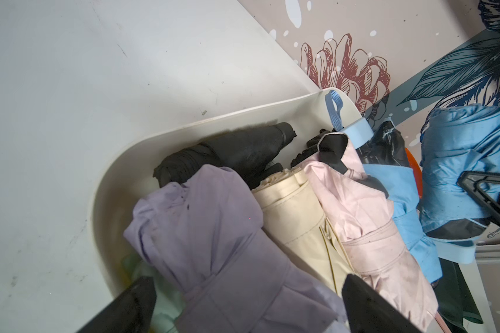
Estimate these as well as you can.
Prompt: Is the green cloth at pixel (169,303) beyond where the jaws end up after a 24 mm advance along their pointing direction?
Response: no

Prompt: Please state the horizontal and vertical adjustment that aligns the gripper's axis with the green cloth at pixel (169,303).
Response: 48 mm to the left, 33 mm down

